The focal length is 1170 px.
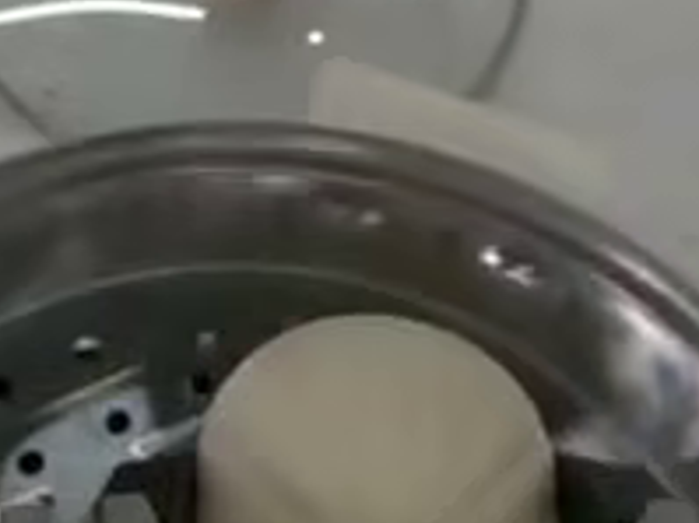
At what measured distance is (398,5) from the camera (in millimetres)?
553

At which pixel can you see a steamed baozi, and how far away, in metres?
(374, 461), 0.226 metres

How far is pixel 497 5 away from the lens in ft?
1.833

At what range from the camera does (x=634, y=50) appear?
1.841ft

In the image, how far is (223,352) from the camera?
0.317m

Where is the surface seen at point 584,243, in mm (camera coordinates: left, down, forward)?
(-55, -4, 274)

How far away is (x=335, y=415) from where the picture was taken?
0.229 metres

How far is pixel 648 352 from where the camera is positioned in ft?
0.907

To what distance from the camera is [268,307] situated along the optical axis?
321 mm

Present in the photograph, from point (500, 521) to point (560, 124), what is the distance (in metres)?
0.341

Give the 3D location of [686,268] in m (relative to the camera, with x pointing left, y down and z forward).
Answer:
(-0.148, 0.003, 0.518)

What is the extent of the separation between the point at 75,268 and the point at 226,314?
43mm

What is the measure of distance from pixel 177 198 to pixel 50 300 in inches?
1.88

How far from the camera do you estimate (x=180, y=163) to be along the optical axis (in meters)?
0.286

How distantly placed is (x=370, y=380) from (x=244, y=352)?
9.1cm
